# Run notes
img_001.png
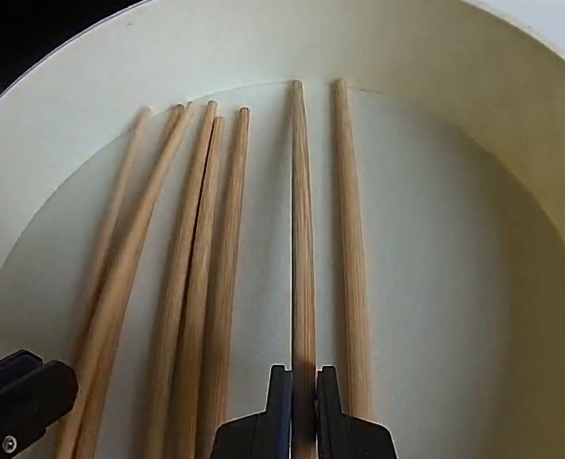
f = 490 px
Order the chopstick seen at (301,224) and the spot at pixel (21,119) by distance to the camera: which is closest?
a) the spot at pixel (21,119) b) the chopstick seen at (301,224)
b
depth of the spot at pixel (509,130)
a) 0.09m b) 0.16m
b
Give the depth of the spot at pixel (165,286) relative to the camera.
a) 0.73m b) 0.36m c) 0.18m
c
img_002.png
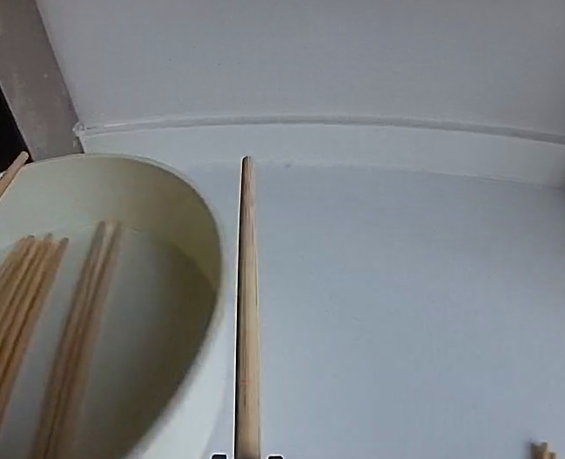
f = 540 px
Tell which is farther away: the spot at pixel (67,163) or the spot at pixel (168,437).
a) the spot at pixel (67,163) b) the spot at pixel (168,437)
a
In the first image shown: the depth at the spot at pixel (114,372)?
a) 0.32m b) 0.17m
b
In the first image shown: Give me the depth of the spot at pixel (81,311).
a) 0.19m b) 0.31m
a
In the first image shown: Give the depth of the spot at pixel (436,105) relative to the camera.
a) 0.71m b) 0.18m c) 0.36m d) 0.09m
b
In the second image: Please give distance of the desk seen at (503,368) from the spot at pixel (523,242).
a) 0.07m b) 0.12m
b
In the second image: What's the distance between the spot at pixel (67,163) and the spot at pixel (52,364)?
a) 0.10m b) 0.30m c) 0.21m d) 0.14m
d
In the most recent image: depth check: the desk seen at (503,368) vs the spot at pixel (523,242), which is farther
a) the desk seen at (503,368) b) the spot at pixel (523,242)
b
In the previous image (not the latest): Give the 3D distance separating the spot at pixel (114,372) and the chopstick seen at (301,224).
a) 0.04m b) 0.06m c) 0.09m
c
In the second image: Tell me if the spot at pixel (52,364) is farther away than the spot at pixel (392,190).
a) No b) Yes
a
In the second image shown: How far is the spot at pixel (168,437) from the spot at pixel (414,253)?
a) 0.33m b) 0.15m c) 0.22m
c
